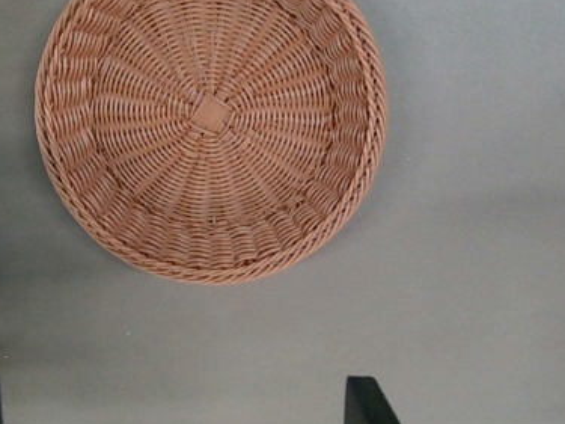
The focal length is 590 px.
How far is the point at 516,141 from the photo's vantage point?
0.560 metres

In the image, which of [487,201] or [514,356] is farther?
[514,356]

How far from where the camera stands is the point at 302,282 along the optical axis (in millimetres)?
589

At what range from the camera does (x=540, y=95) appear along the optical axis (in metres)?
0.549

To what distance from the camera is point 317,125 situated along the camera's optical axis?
0.528 meters

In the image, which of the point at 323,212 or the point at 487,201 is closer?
the point at 323,212

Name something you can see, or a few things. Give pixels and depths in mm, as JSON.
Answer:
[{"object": "empty basket", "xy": [211, 107], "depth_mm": 519}]

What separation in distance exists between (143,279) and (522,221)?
1.219ft

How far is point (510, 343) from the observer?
623 mm

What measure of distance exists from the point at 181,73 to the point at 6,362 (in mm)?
359

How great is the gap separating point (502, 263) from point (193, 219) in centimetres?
30.4

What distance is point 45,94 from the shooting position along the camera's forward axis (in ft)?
1.545

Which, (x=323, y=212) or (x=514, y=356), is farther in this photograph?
(x=514, y=356)

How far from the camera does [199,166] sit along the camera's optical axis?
534mm

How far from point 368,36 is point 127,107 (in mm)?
218

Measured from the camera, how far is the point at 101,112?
515mm

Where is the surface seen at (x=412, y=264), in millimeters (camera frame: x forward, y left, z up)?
(591, -125, -51)

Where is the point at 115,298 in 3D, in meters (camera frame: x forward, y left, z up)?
(0.582, 0.170, -0.087)
